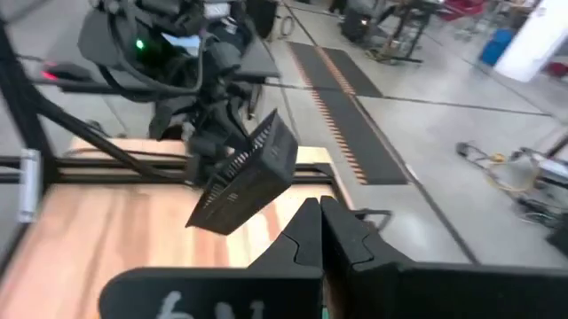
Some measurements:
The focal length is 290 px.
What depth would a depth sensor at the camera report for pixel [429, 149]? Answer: 2.97 m.
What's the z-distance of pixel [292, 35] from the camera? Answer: 4.87 m.
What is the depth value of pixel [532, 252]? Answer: 2.15 m.
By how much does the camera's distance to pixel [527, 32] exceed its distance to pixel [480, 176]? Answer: 2.30 m.
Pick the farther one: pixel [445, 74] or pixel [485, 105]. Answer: Pixel [445, 74].
